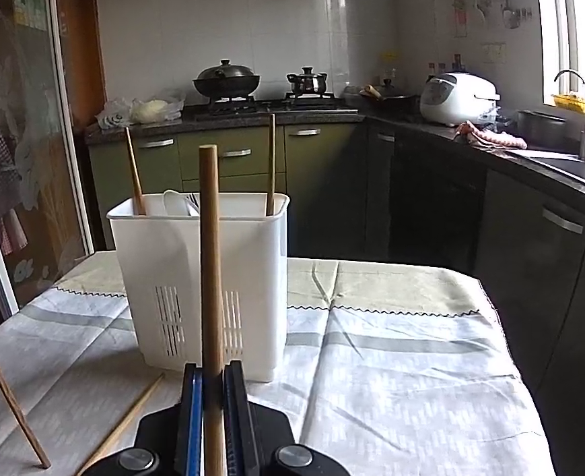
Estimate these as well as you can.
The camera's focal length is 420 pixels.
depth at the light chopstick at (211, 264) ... 5.3 inches
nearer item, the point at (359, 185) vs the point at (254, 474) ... the point at (254, 474)
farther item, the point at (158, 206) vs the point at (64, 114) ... the point at (64, 114)
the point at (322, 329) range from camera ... 17.3 inches
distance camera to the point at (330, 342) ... 16.3 inches
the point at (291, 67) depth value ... 88.0 inches
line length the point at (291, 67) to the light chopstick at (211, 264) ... 91.2 inches
